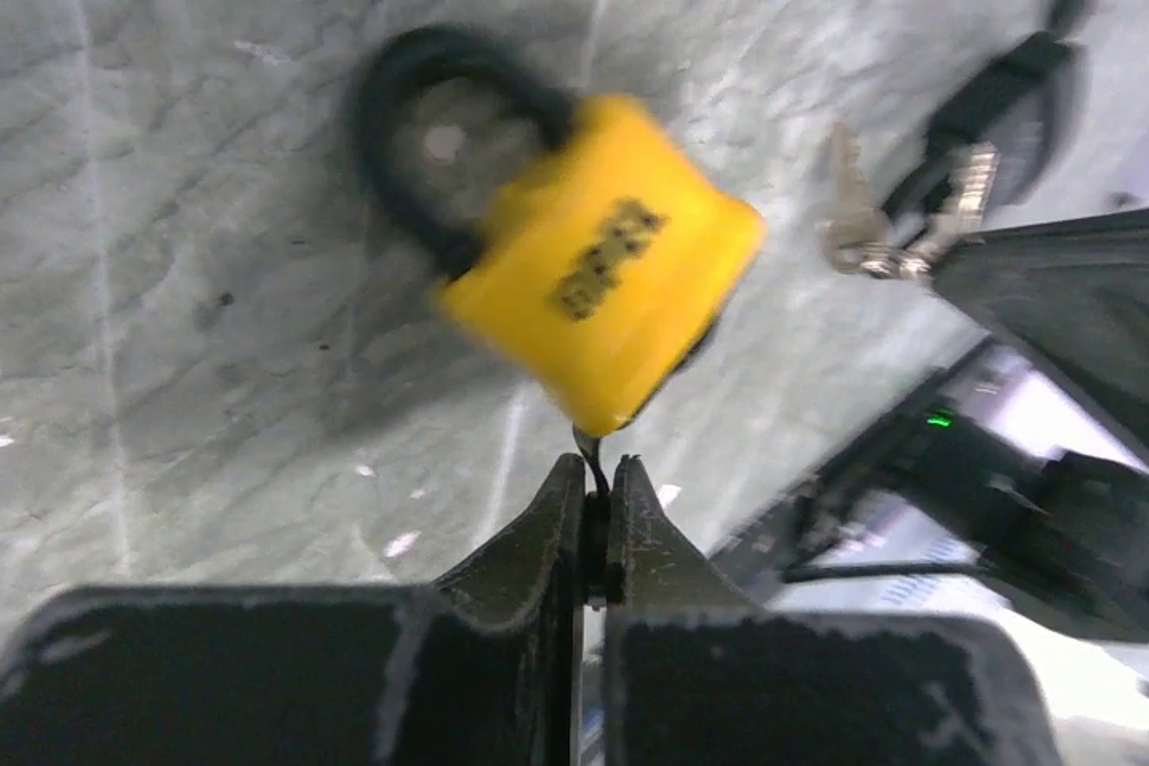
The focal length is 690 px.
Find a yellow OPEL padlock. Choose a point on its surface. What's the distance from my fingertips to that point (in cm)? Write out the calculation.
Where the fingertips would meet: at (606, 468), depth ≈ 14.9 cm
Yellow OPEL padlock: at (596, 264), depth ≈ 10.9 cm
Forward = object depth − fingertip depth = 10.9 − 14.9 = -4.0 cm
Right of the fingertips ≈ 0.0 cm
Down from the fingertips ≈ -3.7 cm
Straight-line distance = √(forward² + right² + down²) = √((-4.0)² + 0.0² + (-3.7)²) = 5.4 cm
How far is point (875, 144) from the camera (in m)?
0.210
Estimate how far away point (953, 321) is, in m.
0.372
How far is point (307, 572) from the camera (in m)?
0.147
